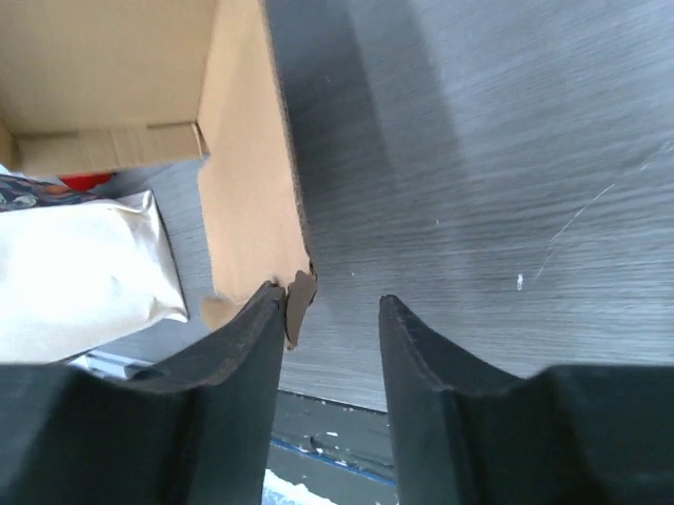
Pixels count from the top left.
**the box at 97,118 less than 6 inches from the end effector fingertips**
No

